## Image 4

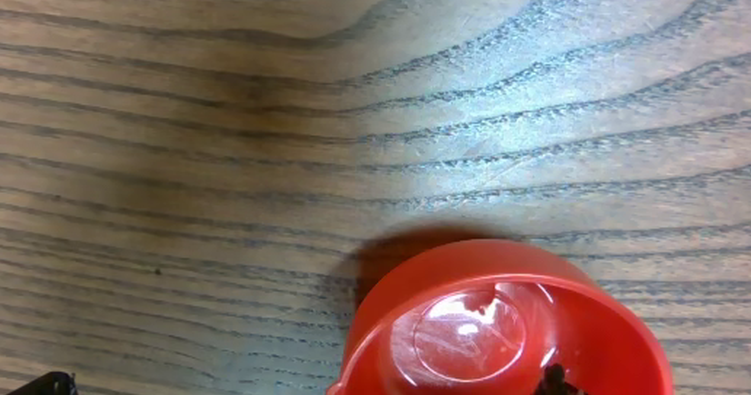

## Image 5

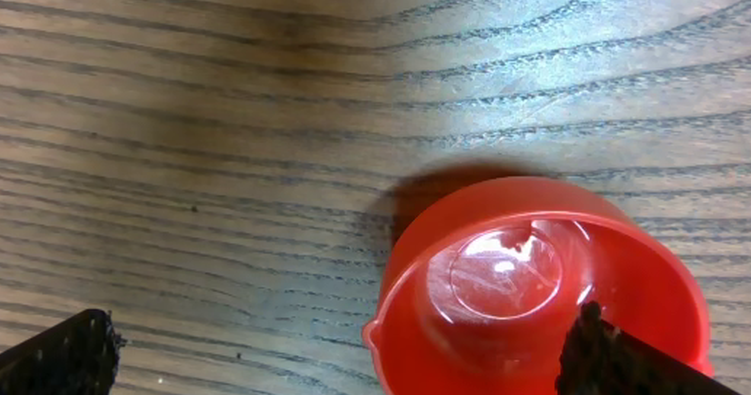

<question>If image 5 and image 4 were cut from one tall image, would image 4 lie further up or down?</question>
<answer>up</answer>
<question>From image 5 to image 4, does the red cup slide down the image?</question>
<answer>yes</answer>
